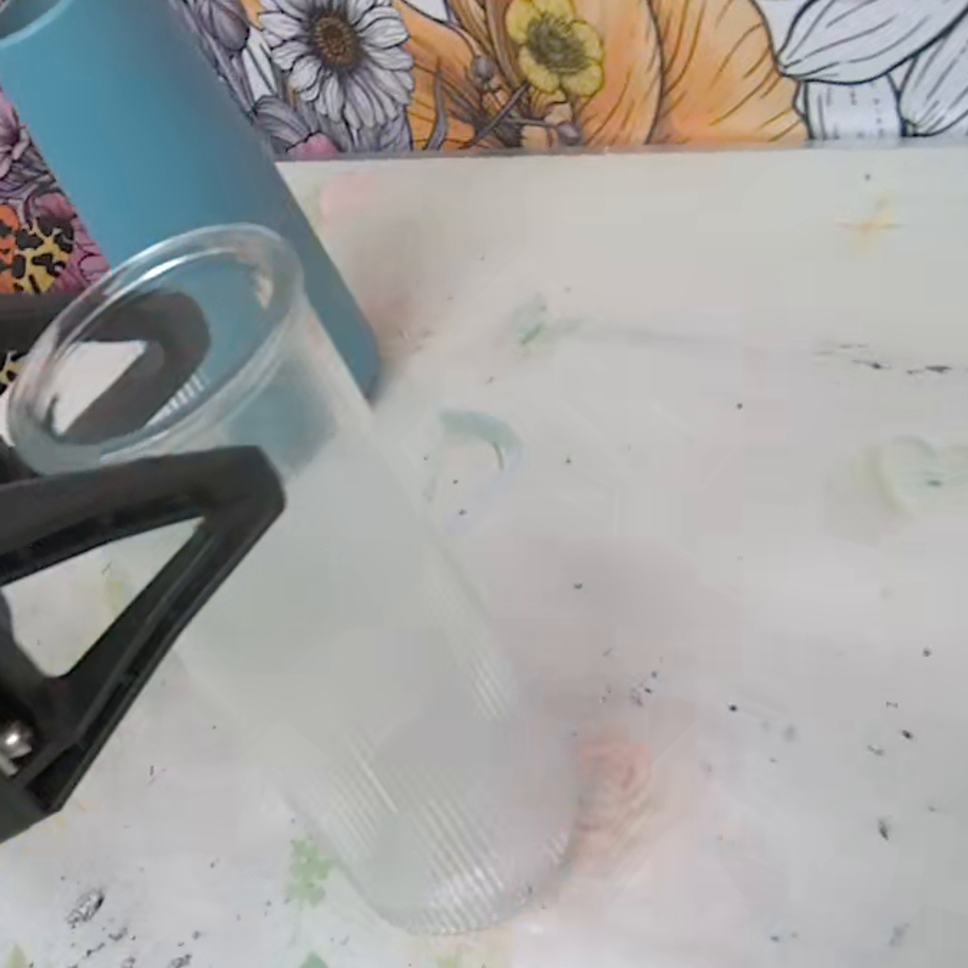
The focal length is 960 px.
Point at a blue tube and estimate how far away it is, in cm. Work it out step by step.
Location: (151, 144)
Endpoints: (102, 247), (264, 142)
Apparent size = sqrt((264 - 102)^2 + (247 - 142)^2) = 193 px
Actual size: about 8.3 cm
Distance = focal length * actual size / apparent size = 960 * 8.3 / 193 = 41.3 cm
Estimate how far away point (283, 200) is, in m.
0.436
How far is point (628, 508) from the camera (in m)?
0.395
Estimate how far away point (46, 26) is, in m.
0.358
